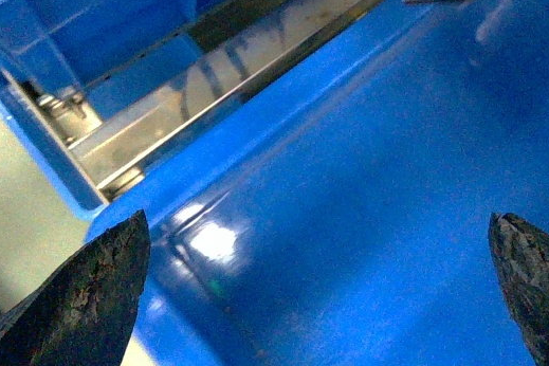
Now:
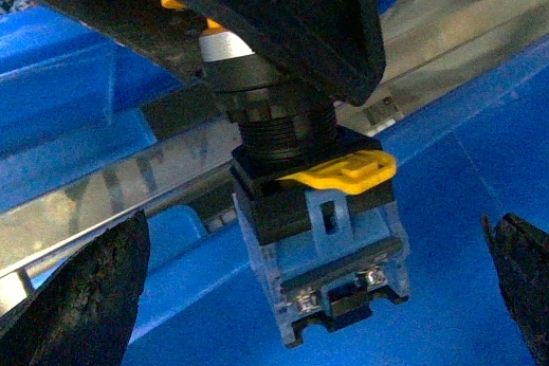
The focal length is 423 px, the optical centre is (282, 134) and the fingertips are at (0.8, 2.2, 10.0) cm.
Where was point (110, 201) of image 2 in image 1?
[210, 88]
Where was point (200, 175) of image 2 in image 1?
[284, 54]
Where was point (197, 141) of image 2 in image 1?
[273, 26]
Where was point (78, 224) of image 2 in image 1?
[188, 112]
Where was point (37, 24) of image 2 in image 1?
out of view
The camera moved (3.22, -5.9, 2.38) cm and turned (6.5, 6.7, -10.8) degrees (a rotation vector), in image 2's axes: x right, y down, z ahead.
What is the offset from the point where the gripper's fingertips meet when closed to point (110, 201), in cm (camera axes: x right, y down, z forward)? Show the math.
Match in image 1: (210, 88)
Lens distortion: small
Without the rotation = (210, 88) rotated by (-6.5, -6.7, 10.8) degrees = (165, 118)
Disparity in y = 118 - 201 = -83 px
Pixels from centre = 118 - 134 = -16 px
Depth = (focal length * move down - pixels from centre * move ahead) / disparity = (423 * (-5.9) - (-16) * 2.38) / (-83) = (-2495.7 - (-38.08)) / (-83) = -2457.62 / (-83) = 29.6 cm
Right of the camera = (x - centre x) * depth / focal length = (110 - 282) * 29.6 / 423 = -12.0 cm
Down from the camera = (y - centre y) * depth / focal length = (201 - 134) * 29.6 / 423 = 4.7 cm
Offset = (right, down, depth) - fingertips = (-12.0, 4.7, 29.6) - (0.8, 2.2, 10.0) = (-12.8, 2.5, 19.6) cm
Between the fingers? no
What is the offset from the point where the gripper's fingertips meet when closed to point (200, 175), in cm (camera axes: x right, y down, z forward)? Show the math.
Match in image 1: (284, 54)
Lens distortion: small
Without the rotation = (284, 54) rotated by (-6.5, -6.7, 10.8) degrees = (245, 100)
Disparity in y = 100 - 175 = -75 px
Pixels from centre = 100 - 134 = -34 px
Depth = (focal length * move down - pixels from centre * move ahead) / disparity = (423 * (-5.9) - (-34) * 2.38) / (-75) = (-2495.7 - (-80.92)) / (-75) = -2414.78 / (-75) = 32.2 cm
Right of the camera = (x - centre x) * depth / focal length = (200 - 282) * 32.2 / 423 = -6.2 cm
Down from the camera = (y - centre y) * depth / focal length = (175 - 134) * 32.2 / 423 = 3.1 cm
Offset = (right, down, depth) - fingertips = (-6.2, 3.1, 32.2) - (0.8, 2.2, 10.0) = (-7.0, 0.9, 22.2) cm
Between the fingers? no
